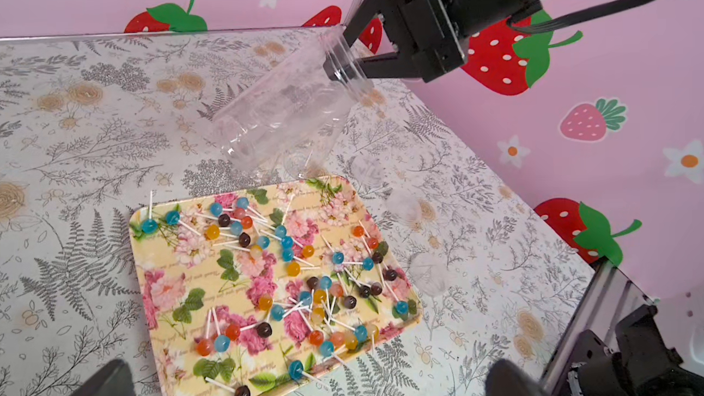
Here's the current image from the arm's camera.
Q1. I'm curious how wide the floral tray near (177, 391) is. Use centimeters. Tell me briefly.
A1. Roughly 29.2 cm.

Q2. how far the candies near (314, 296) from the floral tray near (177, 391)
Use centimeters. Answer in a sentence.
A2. I get 15.3 cm.

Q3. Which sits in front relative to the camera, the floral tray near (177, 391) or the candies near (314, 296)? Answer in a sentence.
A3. The floral tray sits closer.

